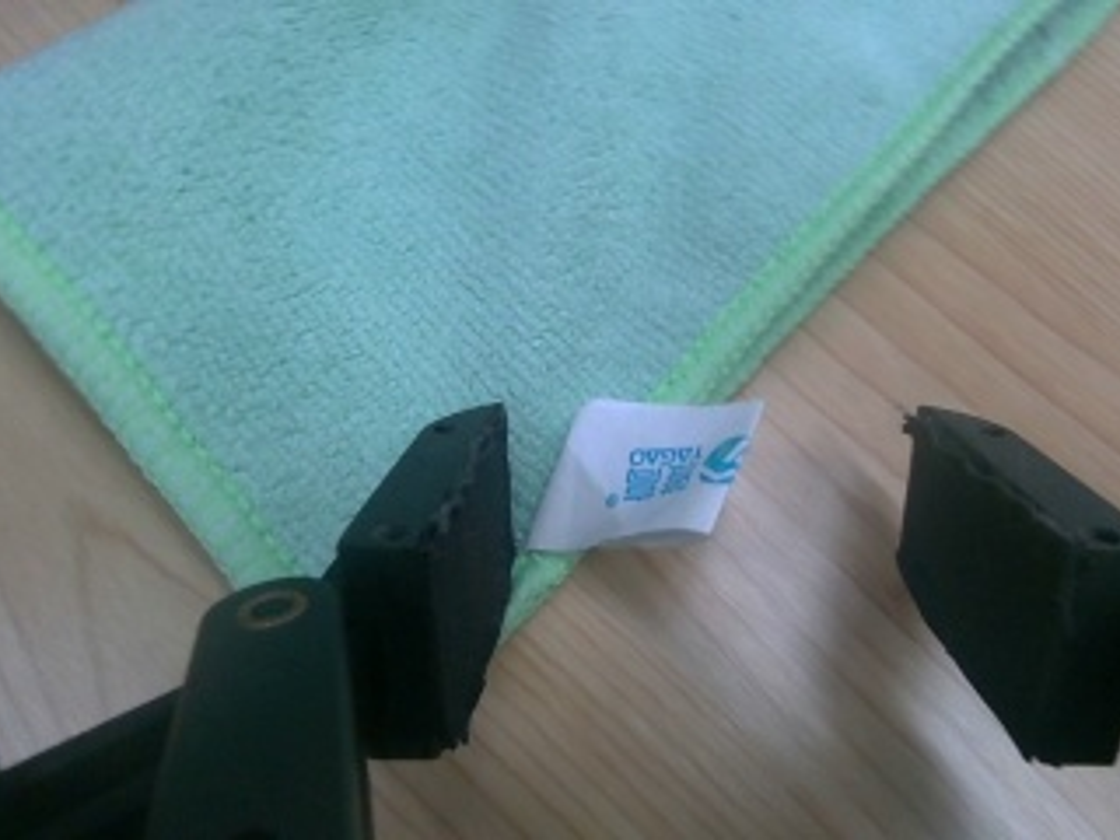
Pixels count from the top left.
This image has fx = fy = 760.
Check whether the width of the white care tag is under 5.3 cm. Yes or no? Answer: Yes
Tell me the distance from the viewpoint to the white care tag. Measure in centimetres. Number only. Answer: 9.2
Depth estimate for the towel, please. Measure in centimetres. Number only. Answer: 11.6
